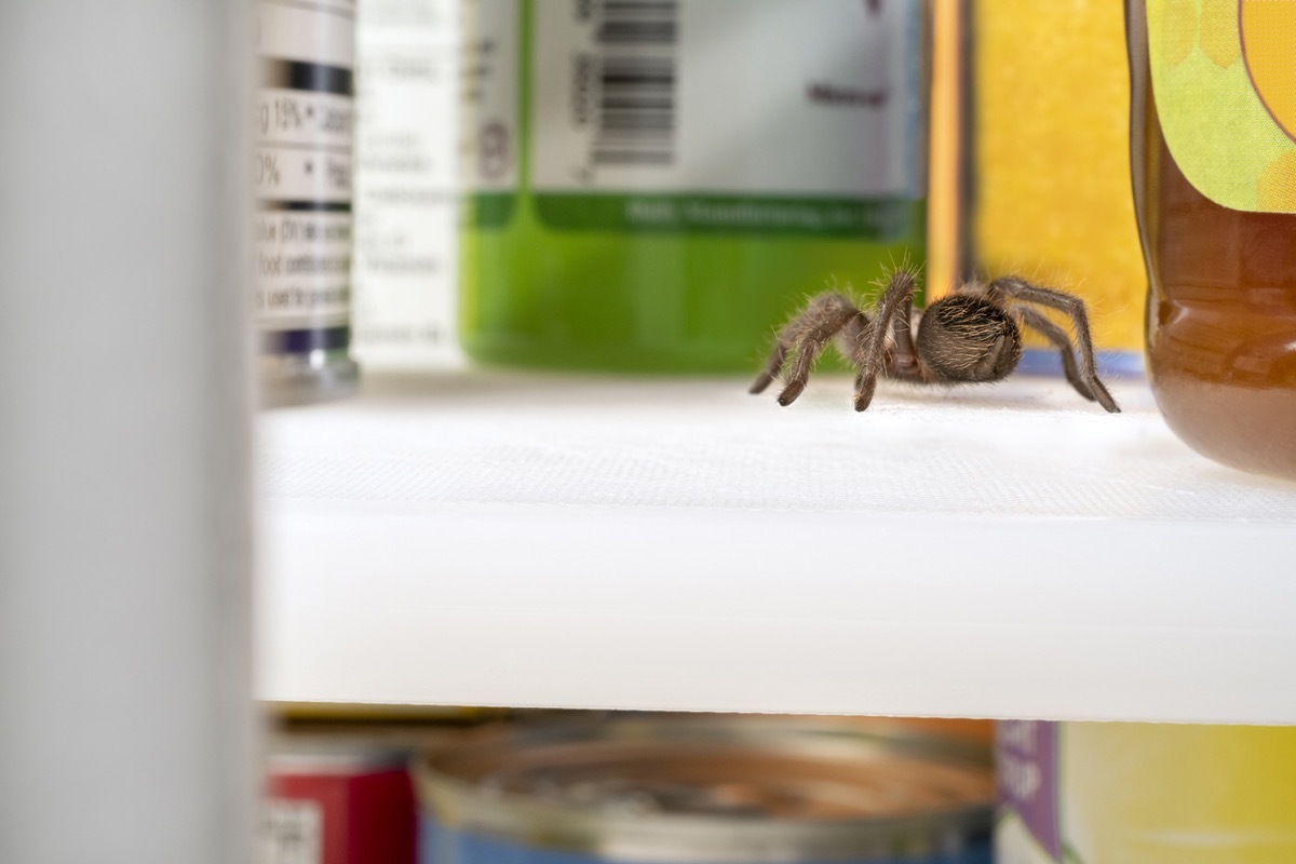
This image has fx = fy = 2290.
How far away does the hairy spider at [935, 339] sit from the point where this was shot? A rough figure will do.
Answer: 348 millimetres
